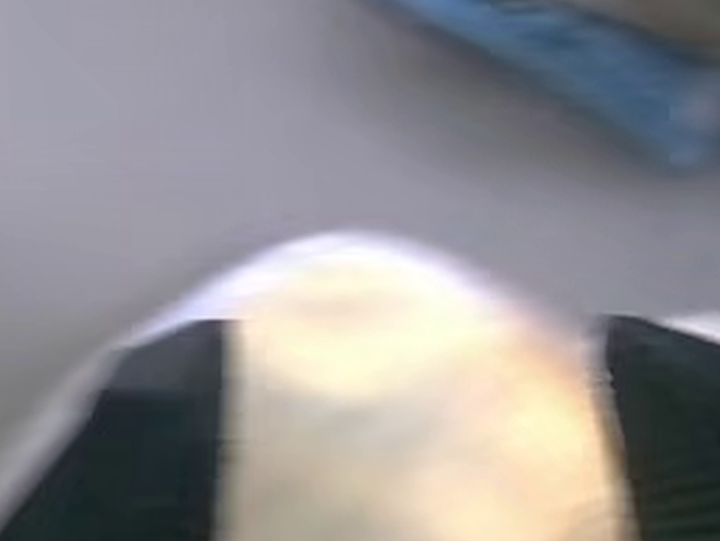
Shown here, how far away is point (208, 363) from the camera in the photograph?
9.1cm

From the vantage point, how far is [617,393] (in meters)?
0.102

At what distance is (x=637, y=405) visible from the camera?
0.096m

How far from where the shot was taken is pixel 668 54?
1.271 feet

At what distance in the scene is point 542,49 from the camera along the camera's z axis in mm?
397

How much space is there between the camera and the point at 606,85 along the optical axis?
0.390 m
